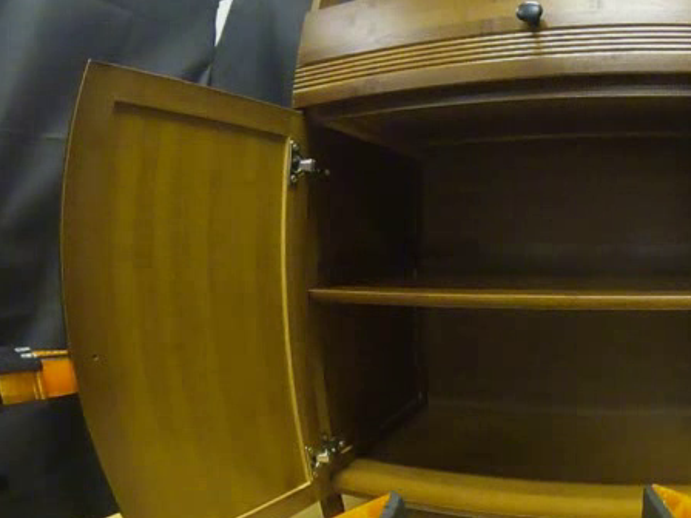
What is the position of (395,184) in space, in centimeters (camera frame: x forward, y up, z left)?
(81.7, 14.2, -8.1)

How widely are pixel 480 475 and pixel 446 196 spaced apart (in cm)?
55.9

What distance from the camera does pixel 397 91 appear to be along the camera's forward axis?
1.657ft

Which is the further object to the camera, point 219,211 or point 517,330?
point 517,330

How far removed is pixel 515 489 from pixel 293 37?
135.4 cm

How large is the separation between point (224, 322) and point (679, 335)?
0.707 meters

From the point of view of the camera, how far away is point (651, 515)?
10.8 cm

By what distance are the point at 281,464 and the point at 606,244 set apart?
63.8 centimetres

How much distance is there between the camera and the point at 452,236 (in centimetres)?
88.9

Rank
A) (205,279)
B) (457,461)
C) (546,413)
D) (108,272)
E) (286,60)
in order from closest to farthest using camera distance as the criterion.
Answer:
(108,272)
(205,279)
(457,461)
(546,413)
(286,60)

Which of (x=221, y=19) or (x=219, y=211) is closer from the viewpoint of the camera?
(x=219, y=211)

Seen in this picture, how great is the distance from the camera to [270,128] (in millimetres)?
539

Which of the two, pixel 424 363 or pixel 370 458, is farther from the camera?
pixel 424 363

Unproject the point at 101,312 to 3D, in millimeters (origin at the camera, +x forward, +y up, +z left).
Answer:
(381, -47, 213)

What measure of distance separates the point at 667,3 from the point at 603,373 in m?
0.685

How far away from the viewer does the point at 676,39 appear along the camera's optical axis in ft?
1.138

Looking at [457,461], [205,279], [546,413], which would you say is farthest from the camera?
[546,413]

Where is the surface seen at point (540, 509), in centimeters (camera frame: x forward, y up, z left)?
(47.4, -33.7, -20.5)

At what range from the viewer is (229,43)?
143.5 centimetres

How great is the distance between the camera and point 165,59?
1259mm

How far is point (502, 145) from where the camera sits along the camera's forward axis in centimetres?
83.8

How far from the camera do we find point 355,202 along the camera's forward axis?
0.706m

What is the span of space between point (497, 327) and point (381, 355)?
9.26 inches
